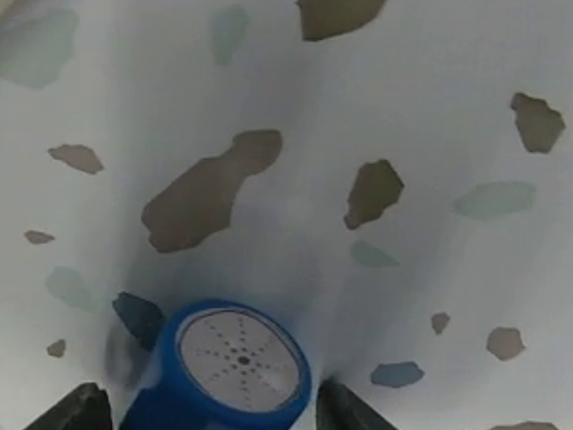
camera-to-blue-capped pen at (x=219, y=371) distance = 0.122 metres
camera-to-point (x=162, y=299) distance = 0.136 metres
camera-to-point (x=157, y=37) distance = 0.105 metres
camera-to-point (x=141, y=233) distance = 0.127 metres
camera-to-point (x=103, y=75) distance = 0.109 metres
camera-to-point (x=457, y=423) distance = 0.149 metres
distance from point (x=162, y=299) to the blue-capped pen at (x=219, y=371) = 0.021 metres
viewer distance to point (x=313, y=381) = 0.146 metres
